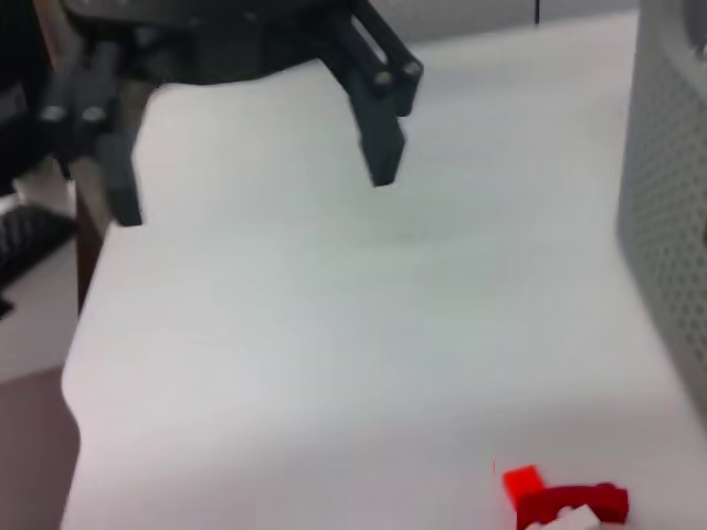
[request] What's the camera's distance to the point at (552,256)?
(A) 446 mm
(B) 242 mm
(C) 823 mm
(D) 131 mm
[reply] A
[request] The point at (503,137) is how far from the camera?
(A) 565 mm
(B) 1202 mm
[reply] A
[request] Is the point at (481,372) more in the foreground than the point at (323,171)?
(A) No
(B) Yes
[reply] B
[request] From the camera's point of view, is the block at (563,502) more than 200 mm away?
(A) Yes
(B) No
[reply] A
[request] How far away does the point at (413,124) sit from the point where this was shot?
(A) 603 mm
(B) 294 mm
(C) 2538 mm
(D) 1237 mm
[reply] A
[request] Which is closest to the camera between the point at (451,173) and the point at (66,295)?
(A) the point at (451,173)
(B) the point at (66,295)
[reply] A
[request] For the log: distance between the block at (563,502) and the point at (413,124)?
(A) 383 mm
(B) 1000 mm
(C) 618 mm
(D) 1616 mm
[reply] A
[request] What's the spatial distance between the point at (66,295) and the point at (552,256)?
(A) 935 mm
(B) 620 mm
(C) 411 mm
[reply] B
